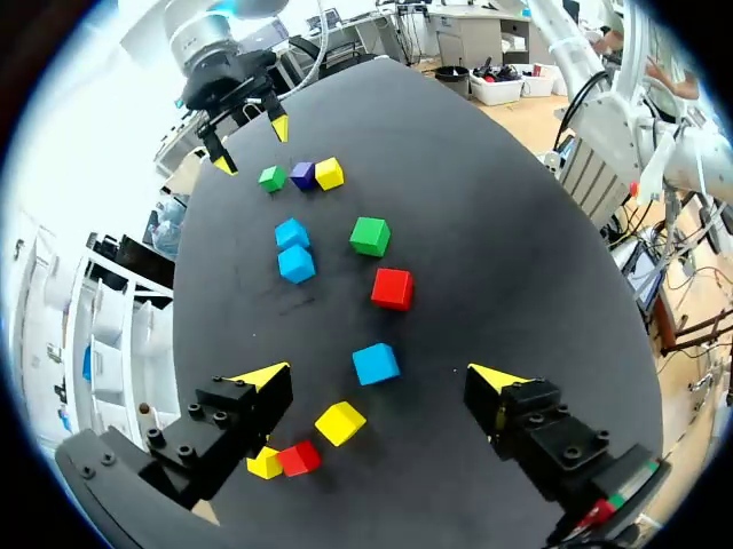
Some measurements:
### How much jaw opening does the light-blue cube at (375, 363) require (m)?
About 0.033 m.

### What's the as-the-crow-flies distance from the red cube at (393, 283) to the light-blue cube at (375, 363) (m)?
About 0.072 m.

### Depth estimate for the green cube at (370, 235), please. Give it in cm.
About 24.1 cm.

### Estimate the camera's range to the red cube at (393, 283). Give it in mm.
About 216 mm.

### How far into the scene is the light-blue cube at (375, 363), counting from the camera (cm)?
About 19.5 cm.

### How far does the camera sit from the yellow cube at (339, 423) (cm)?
About 18.3 cm.

